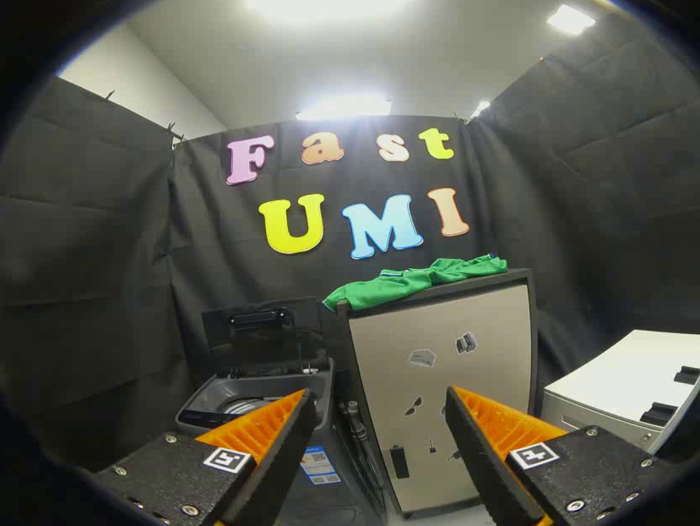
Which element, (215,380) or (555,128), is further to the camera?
(555,128)

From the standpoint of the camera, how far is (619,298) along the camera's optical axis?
2.108 feet

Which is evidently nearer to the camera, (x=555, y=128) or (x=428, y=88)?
(x=555, y=128)

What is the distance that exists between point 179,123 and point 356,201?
1.436 meters

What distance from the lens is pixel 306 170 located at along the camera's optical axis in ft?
4.531

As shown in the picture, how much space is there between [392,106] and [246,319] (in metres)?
2.693

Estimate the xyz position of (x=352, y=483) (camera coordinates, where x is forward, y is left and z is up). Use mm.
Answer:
(429, 17, -564)

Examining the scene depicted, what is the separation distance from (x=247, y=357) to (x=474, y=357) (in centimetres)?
64.7

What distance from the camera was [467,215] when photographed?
1347 millimetres

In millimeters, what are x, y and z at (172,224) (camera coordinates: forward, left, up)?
(1129, 864, 222)

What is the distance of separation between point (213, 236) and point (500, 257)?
143.7 cm

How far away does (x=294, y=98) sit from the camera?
2128mm

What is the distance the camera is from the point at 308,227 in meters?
1.336

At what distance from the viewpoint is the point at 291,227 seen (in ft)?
4.365

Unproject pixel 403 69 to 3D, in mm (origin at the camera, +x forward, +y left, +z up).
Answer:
(1849, -391, 1991)

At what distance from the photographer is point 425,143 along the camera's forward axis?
1.462m

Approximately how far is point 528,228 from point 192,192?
1650mm

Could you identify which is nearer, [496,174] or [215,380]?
[215,380]

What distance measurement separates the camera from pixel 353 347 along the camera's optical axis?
482mm

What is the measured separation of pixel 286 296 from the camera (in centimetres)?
125.2

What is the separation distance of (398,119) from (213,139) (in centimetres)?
111.2

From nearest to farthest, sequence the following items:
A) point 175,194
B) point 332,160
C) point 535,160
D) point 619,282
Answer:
point 619,282 → point 535,160 → point 175,194 → point 332,160

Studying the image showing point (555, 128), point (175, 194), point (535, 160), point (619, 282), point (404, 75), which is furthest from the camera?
point (404, 75)
